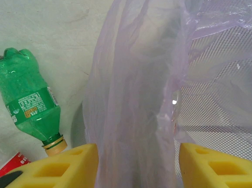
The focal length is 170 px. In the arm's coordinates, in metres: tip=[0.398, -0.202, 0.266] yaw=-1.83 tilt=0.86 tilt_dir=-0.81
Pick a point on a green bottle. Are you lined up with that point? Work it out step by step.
Green bottle: at (32, 109)
Going straight down, the gripper lands at: (64, 138)
Offset right in the image ≈ -0.053 m
Offset up in the image ≈ 0.040 m
Image right, in the arm's axes = (cos(yaw), sin(yaw)) = (cos(-1.83), sin(-1.83)) = (-0.256, -0.967)
Image up, in the arm's axes = (-sin(yaw), cos(yaw)) = (0.967, -0.256)
Move = offset right * image right + offset up * image up = -0.053 * (-0.256, -0.967) + 0.040 * (0.967, -0.256) = (0.052, 0.041) m
Goal = tip + move = (0.398, -0.202) + (0.052, 0.041) = (0.450, -0.161) m
Distance to move = sqrt(0.052^2 + 0.041^2) = 0.066 m
Lined up (within 0.02 m)? 0.066 >= 0.02, so no
